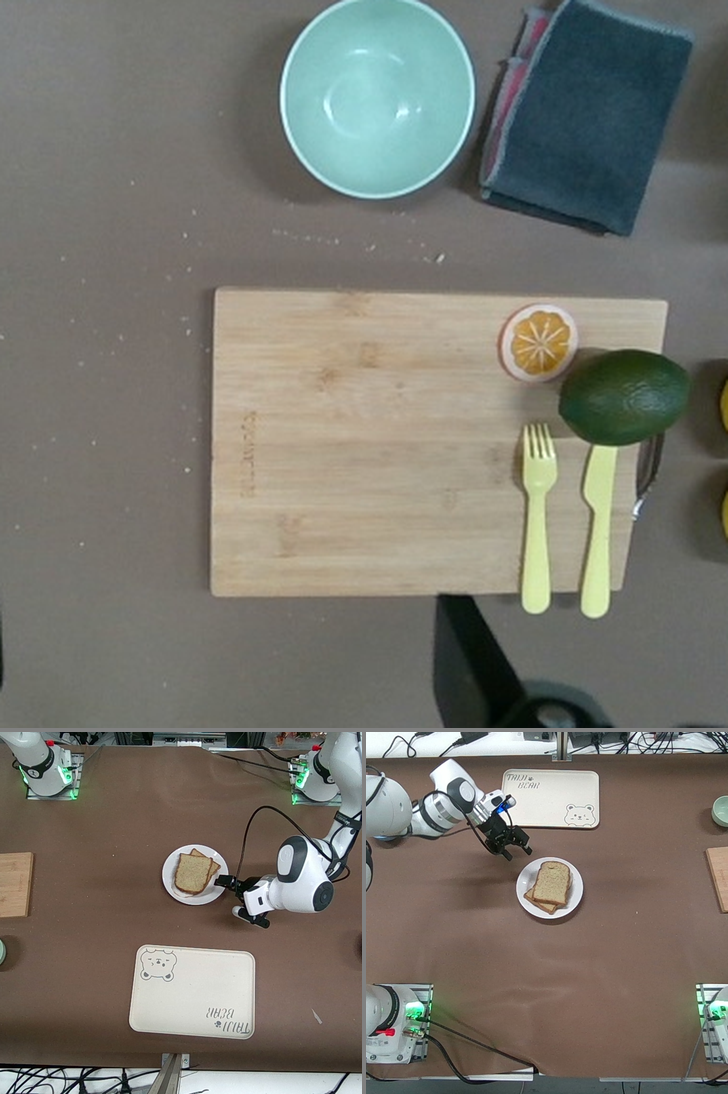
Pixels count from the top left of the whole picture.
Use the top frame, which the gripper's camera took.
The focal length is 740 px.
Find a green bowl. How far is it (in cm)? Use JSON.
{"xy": [378, 94], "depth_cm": 48.7}
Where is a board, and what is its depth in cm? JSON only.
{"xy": [402, 435], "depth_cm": 54.2}
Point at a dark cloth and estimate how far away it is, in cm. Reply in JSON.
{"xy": [587, 109], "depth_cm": 49.5}
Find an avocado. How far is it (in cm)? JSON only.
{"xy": [625, 395], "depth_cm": 48.4}
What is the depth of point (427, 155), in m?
0.47
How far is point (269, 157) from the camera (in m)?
0.50
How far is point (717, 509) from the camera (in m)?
0.59
